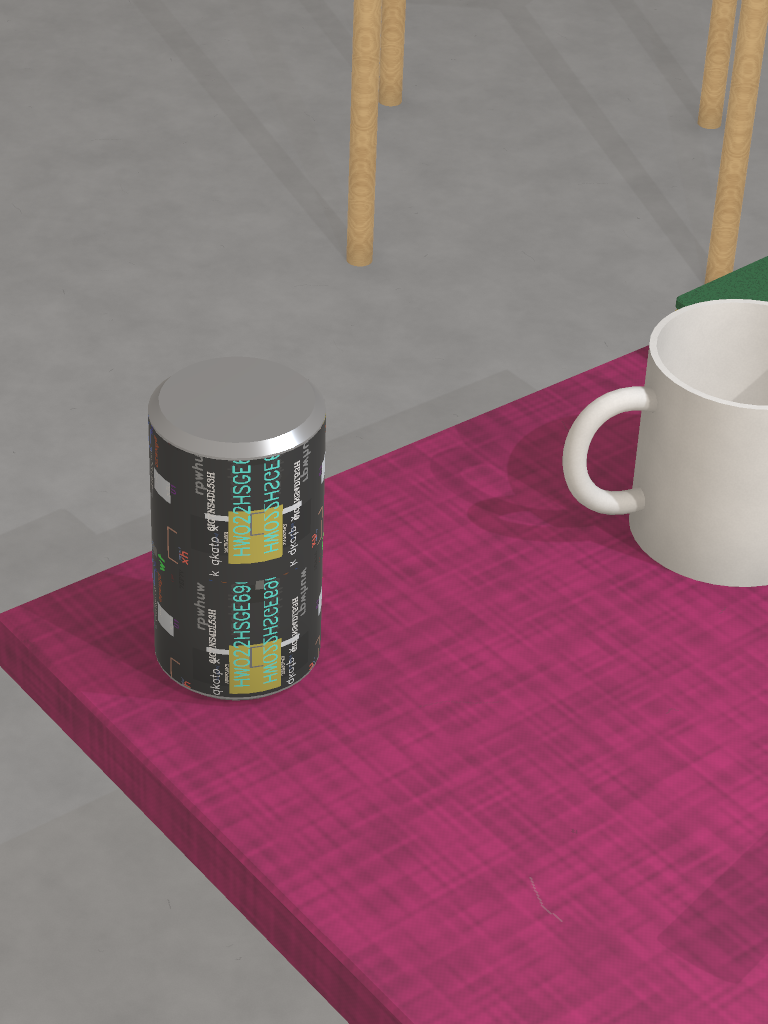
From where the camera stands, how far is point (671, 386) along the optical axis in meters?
0.960

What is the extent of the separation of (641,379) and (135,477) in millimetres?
1121

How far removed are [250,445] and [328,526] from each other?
0.170 m

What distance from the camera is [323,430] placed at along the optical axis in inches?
34.56

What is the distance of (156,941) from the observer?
1721 millimetres

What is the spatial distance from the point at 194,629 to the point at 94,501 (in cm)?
126.6

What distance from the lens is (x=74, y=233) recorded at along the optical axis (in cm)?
254.9

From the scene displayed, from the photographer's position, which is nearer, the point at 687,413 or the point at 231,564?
the point at 231,564

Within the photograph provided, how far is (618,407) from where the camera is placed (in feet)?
3.180

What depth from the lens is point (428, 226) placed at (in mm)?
2588

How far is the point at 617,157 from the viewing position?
273.4cm

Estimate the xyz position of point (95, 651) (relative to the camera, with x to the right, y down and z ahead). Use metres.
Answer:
(-0.115, 0.056, 0.947)

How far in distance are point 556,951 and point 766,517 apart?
0.234 m

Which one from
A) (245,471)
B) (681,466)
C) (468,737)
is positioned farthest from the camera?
(681,466)

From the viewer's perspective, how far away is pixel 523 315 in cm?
244.4

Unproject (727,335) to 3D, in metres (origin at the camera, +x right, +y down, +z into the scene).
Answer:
(0.148, -0.076, 1.020)

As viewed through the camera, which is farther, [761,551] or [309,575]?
[761,551]

